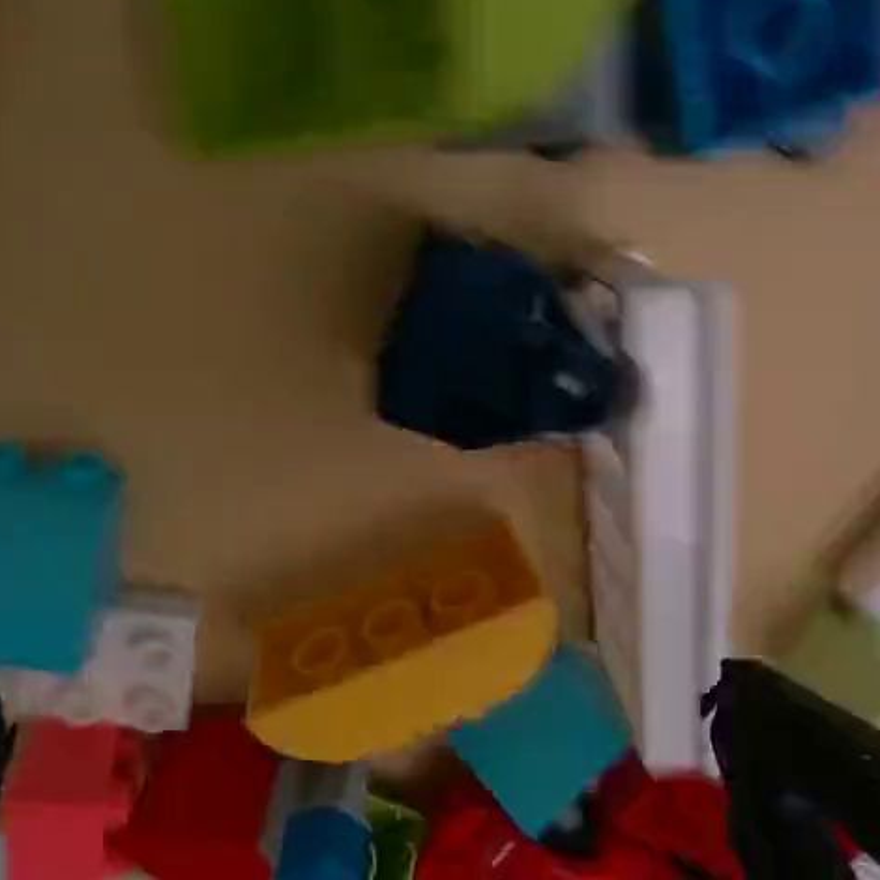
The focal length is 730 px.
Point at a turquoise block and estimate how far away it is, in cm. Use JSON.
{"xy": [540, 748], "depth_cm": 16.1}
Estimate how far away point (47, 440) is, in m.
0.154
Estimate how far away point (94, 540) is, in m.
0.141
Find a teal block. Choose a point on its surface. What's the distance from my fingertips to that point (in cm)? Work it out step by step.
Where the fingertips would meet: at (362, 703), depth ≈ 9.5 cm
Teal block: at (15, 566), depth ≈ 13.8 cm
Forward = object depth - fingertip depth = 13.8 - 9.5 = 4.3 cm
Right of the fingertips ≈ -6.5 cm
Down from the fingertips ≈ -1.0 cm
Straight-line distance = √(forward² + right² + down²) = √(4.3² + (-6.5)² + (-1.0)²) = 7.9 cm
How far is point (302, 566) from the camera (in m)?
0.168
